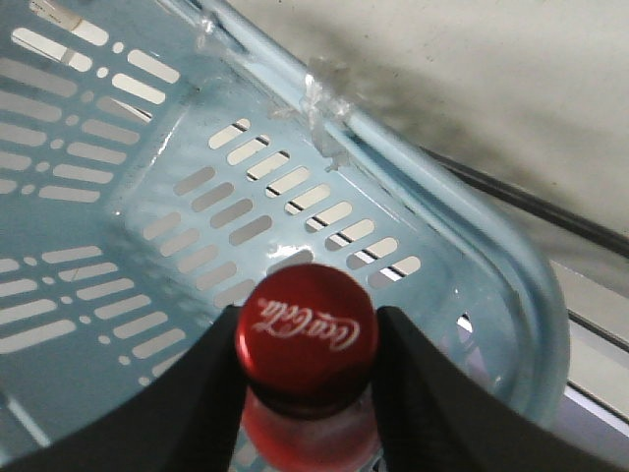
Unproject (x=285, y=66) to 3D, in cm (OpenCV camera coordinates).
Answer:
(-0.8, -4.5, 14.4)

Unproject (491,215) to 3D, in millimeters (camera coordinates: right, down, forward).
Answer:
(48, -1, 130)

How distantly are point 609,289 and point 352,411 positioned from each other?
0.148m

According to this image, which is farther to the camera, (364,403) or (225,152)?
(225,152)

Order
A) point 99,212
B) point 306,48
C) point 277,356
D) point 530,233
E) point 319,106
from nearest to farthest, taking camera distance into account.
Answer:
1. point 277,356
2. point 319,106
3. point 530,233
4. point 306,48
5. point 99,212

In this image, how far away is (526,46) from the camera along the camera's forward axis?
0.244 m

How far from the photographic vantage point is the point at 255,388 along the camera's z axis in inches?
3.82

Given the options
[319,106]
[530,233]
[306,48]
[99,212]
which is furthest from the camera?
[99,212]

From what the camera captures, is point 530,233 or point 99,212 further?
point 99,212

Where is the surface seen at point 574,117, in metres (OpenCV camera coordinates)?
(0.118, -0.045, 0.221)

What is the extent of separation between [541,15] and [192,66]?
0.203 metres

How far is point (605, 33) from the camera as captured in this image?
0.228 metres

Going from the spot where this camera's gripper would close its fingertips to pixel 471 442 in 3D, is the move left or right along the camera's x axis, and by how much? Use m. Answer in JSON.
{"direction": "right", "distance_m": 0.021}

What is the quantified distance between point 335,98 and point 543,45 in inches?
6.08

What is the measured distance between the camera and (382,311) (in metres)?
0.114

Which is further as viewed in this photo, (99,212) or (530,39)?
(99,212)

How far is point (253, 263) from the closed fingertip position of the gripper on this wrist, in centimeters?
21.6

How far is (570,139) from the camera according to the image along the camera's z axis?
0.219 m

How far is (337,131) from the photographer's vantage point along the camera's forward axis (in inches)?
5.61

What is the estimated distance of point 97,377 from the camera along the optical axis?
0.262 m

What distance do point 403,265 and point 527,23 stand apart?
146 mm

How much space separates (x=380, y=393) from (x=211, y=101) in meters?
0.259

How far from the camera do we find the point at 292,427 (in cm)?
11.2

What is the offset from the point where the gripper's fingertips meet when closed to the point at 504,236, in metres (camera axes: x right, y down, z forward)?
(0.050, -0.025, 0.009)

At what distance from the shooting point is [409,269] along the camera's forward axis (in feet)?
0.969

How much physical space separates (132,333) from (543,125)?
0.854ft

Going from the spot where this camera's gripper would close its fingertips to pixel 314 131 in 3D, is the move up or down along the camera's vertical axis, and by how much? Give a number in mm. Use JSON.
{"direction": "up", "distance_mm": 57}
